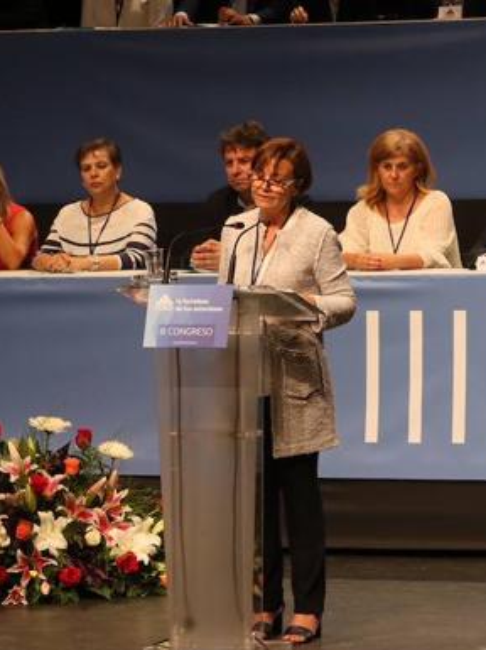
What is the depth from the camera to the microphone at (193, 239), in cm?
854.2
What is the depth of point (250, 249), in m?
9.115
